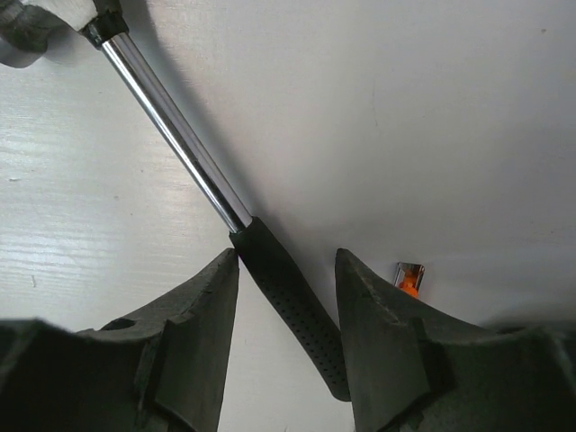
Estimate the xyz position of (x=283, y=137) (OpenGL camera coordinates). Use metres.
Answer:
(-0.003, 0.029, -0.131)

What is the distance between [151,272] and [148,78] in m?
0.09

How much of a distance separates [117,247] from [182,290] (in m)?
0.09

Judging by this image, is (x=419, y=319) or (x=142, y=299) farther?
(x=142, y=299)

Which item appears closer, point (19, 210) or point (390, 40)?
point (390, 40)

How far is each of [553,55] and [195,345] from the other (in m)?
0.13

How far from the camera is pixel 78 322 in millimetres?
194

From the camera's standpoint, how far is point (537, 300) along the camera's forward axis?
5.85 inches

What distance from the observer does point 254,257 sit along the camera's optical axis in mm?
142

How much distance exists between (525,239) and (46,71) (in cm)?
19.4

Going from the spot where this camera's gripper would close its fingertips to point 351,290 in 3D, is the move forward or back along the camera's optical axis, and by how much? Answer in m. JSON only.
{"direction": "back", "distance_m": 0.038}

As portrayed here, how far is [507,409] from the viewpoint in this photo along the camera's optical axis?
40 mm

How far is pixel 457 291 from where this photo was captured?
15.2 centimetres

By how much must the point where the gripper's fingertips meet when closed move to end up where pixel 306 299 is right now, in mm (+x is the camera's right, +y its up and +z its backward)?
(9, -20, -5)

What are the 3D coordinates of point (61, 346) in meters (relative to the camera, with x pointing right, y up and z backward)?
(-0.025, -0.014, -0.038)

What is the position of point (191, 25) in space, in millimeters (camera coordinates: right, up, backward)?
(-33, 64, -117)

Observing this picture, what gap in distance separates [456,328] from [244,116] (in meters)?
0.10

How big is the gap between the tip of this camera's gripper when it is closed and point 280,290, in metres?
0.01

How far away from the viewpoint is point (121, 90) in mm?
130

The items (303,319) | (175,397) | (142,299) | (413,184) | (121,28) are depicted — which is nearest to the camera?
(175,397)

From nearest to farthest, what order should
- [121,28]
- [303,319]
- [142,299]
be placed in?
[121,28], [303,319], [142,299]

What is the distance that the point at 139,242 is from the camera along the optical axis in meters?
0.16

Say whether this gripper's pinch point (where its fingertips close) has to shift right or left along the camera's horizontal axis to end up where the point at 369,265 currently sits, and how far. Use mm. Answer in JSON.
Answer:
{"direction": "right", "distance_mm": 36}

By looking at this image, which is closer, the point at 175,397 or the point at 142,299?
the point at 175,397

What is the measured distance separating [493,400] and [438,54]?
0.10 m

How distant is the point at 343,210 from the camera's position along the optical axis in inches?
5.56

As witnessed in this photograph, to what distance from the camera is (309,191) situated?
5.48 inches
